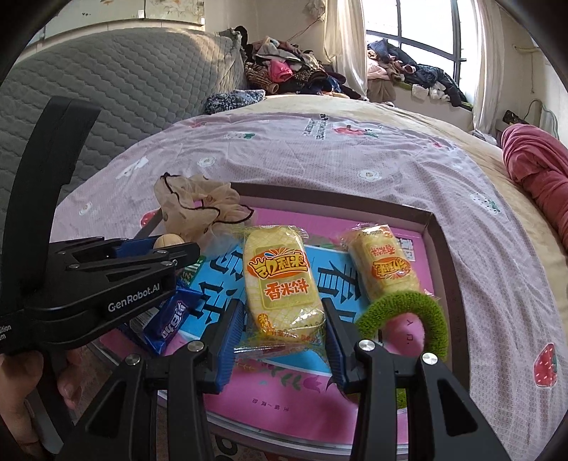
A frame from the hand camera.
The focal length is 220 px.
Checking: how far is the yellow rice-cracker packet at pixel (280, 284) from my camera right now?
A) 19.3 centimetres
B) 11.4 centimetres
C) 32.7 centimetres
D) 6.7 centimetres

B

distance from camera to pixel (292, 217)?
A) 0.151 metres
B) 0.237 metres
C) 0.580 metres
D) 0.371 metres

B

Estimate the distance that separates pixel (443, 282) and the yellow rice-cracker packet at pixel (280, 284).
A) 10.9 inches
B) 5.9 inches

B

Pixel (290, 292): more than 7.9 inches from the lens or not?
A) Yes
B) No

B

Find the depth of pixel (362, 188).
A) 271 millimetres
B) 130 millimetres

A

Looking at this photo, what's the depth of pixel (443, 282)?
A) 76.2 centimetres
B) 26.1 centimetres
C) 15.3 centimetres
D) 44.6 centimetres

C

